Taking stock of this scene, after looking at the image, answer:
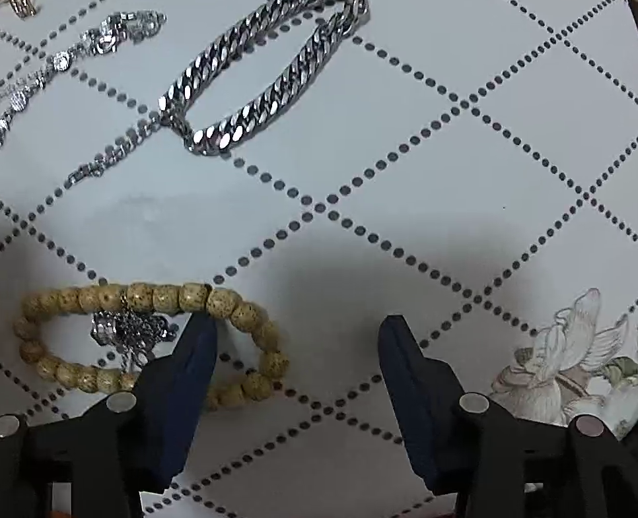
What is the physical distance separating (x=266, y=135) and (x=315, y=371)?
0.075m

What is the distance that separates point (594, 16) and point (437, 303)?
14.8cm

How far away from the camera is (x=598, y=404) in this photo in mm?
138

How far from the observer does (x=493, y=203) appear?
12.7 cm

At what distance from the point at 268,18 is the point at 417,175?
71 mm

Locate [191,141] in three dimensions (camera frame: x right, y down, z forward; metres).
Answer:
(-0.039, -0.036, 0.117)

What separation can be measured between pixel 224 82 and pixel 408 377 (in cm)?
10.1

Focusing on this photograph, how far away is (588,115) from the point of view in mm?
129

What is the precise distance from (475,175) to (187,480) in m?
0.145

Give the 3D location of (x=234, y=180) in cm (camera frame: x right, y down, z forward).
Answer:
(-2.6, -2.4, 12.0)

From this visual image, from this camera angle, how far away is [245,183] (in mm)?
121

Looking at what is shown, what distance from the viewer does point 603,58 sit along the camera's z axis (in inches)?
5.04

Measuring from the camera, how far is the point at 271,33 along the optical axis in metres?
0.118

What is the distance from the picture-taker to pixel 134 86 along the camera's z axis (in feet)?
0.378

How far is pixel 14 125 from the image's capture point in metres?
0.112

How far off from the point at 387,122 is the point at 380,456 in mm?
113

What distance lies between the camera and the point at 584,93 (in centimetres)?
12.8

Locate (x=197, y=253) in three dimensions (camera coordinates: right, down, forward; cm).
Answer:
(-3.7, -0.1, 12.1)
